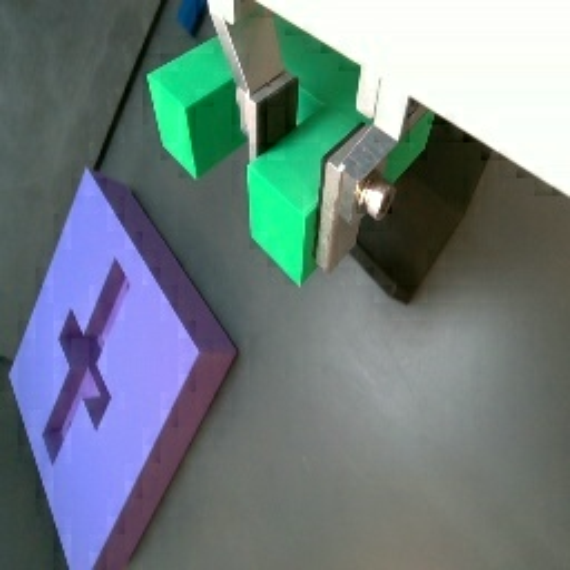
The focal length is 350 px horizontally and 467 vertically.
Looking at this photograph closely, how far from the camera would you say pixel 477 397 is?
8.76 inches

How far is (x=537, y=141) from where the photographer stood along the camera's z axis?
6.1 cm

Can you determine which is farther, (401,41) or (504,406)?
(504,406)

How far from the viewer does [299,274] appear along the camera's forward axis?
146 mm

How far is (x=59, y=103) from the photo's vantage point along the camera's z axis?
43.0 cm

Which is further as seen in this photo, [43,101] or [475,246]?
[43,101]

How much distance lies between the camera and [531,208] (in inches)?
8.52

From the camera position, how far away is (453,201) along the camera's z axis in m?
0.23

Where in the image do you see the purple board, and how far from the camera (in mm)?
(112, 390), 328 mm

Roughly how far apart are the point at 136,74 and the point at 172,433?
1.113 ft

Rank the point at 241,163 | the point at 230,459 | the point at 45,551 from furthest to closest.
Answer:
the point at 45,551 → the point at 241,163 → the point at 230,459

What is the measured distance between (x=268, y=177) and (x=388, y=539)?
0.21m

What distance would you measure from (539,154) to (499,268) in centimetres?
18.7

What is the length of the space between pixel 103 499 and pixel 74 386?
111 mm

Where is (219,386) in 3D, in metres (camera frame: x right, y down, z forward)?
(-0.055, 0.069, 0.326)

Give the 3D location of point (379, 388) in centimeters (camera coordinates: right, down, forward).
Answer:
(7.4, 5.5, 25.5)

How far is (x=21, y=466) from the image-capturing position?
45.3 centimetres

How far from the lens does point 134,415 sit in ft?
1.01
